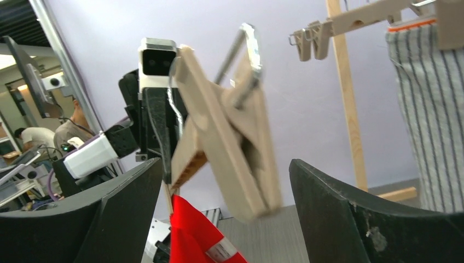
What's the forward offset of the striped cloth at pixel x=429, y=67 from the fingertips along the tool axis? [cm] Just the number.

5.4

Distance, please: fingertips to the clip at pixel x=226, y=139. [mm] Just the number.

81

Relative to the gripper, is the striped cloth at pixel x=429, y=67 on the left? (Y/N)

N

